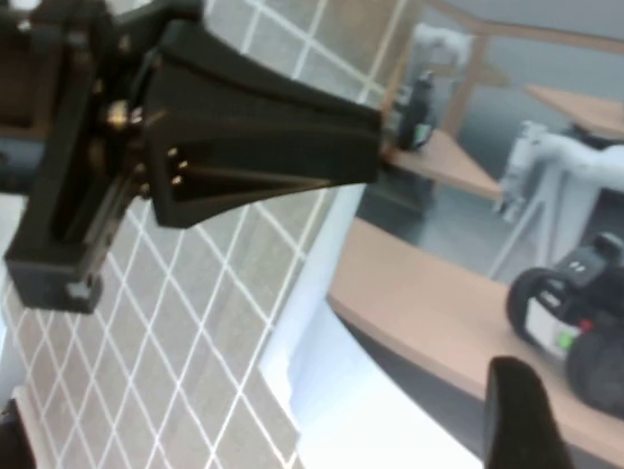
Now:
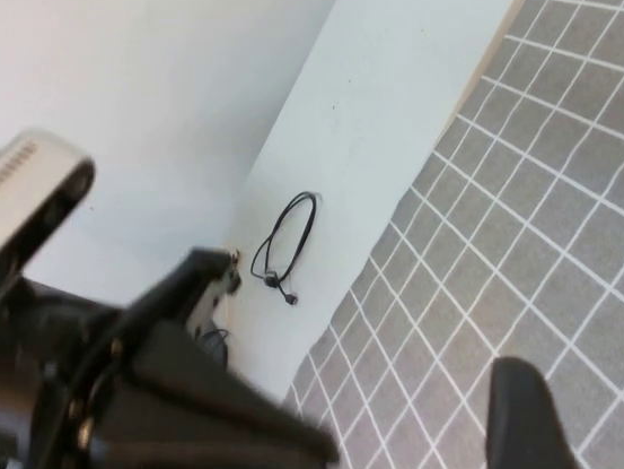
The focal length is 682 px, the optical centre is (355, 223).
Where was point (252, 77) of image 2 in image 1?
out of view
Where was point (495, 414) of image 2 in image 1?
on the gripper
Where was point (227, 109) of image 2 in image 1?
out of view
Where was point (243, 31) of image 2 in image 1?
out of view
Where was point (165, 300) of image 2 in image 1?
moved
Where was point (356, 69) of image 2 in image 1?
out of view
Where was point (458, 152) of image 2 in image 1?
out of view
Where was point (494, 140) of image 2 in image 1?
out of view
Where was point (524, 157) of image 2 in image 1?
out of view
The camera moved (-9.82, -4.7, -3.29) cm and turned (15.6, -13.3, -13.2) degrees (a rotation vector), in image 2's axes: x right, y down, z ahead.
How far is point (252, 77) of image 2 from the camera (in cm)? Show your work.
Same point in image 1: out of view, so can't triangulate
Estimated depth ≈ 118.3 cm
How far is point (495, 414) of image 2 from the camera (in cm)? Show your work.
Same point in image 1: it moves with the camera, so can't triangulate
Estimated depth ≈ 9.6 cm
